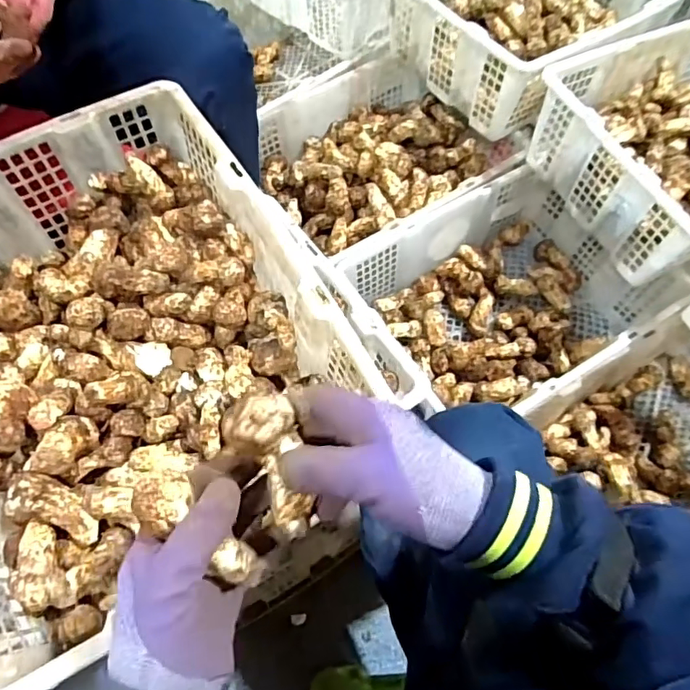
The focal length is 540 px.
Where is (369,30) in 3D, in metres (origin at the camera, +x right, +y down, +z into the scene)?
(0.046, -0.614, 1.052)

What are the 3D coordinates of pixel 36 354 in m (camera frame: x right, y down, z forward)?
(-0.325, 0.009, 0.553)

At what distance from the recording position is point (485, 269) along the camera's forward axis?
991 mm

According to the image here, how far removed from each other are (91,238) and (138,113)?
0.471ft

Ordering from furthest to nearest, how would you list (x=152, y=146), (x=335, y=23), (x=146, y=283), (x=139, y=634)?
1. (x=335, y=23)
2. (x=152, y=146)
3. (x=146, y=283)
4. (x=139, y=634)

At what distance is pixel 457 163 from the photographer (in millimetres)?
1006

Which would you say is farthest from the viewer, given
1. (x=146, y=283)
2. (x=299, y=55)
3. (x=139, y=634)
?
(x=299, y=55)

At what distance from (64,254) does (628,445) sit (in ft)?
2.804

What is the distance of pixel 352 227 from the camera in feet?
3.249

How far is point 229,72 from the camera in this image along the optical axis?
61.4cm

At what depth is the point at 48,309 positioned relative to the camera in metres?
0.570

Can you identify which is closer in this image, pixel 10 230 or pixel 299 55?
pixel 10 230

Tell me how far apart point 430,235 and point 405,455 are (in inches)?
28.14

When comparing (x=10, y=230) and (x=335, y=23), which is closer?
(x=10, y=230)

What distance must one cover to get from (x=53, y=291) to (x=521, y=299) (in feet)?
2.531

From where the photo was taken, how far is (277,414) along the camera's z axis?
0.303 meters

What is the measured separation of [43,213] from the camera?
0.597 metres

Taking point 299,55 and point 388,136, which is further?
point 299,55

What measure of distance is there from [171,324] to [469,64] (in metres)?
0.688

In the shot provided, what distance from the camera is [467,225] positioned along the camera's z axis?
987 mm

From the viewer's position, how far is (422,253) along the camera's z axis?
97.7 centimetres

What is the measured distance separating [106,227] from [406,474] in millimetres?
456

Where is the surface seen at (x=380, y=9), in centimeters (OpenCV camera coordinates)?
(6.7, -64.7, 104.2)
